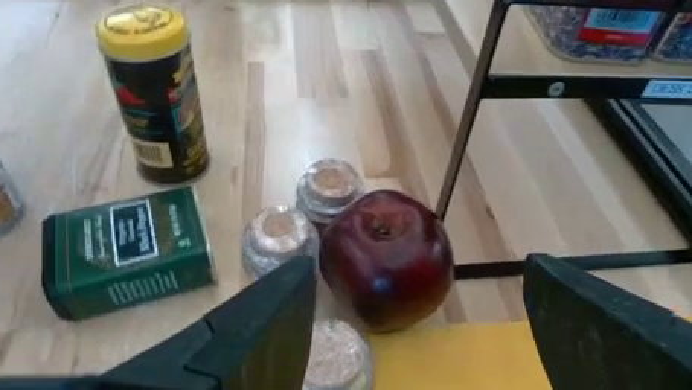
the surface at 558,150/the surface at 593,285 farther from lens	The surface at 558,150.
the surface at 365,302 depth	23.7 centimeters.
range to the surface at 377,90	44.4 centimeters.
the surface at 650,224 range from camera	35.1 centimeters.
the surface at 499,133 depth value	41.3 centimeters.
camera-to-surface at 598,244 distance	33.5 centimeters.
